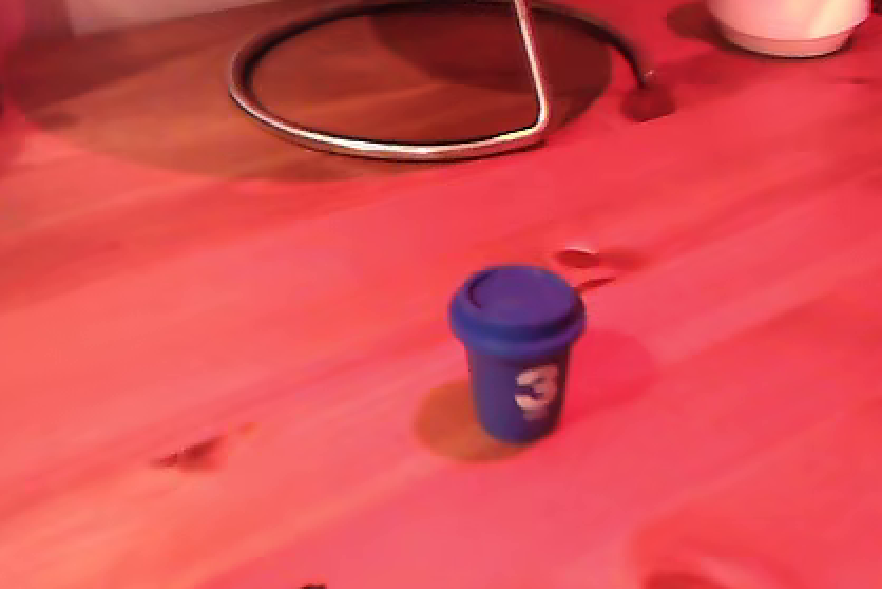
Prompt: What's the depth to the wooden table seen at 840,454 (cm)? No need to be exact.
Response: 26 centimetres

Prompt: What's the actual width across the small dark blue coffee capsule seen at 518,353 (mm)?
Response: 30 millimetres

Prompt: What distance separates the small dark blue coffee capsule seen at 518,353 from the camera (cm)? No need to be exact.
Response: 24 centimetres

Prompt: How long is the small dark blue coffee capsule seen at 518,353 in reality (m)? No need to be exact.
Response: 0.05 metres

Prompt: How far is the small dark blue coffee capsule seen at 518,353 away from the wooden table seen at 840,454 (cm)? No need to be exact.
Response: 10 centimetres

